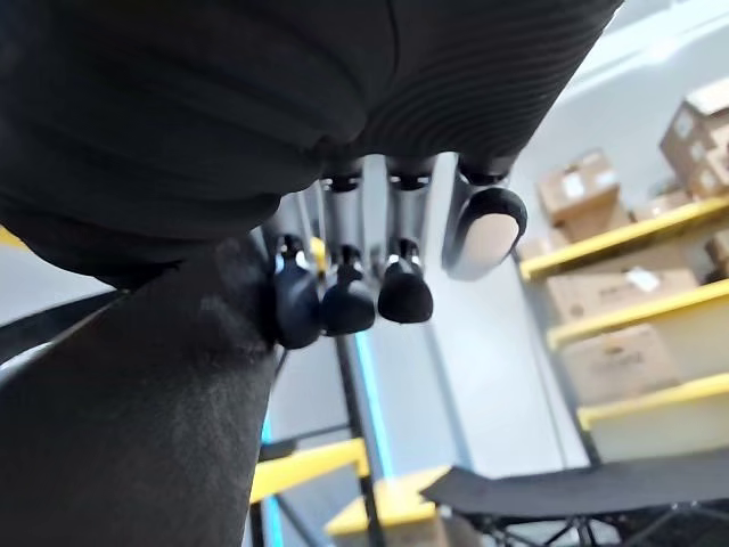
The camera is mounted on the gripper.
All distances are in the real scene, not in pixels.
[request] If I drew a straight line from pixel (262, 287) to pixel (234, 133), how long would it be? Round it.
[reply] The distance is about 6 centimeters.
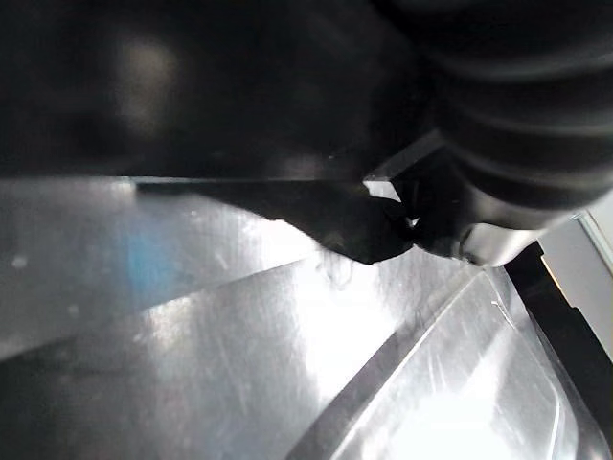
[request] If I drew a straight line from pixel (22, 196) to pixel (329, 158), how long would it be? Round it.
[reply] The distance is about 6 centimeters.
